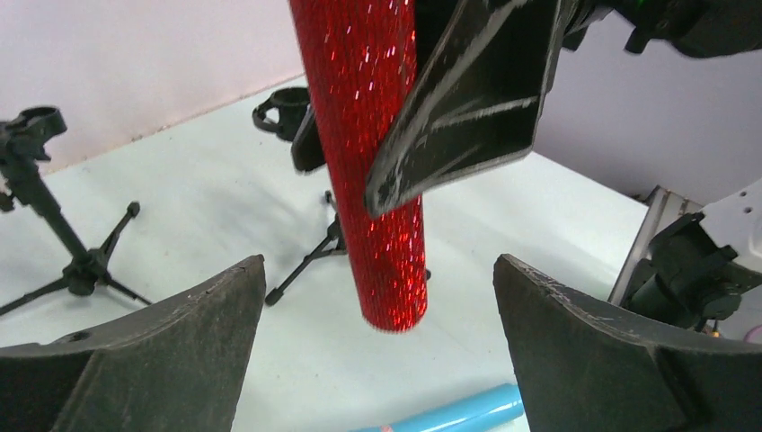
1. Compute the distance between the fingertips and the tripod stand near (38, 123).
358 mm in a straight line.
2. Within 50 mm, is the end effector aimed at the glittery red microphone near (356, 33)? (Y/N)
N.
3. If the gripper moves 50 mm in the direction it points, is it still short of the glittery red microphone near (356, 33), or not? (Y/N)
N.
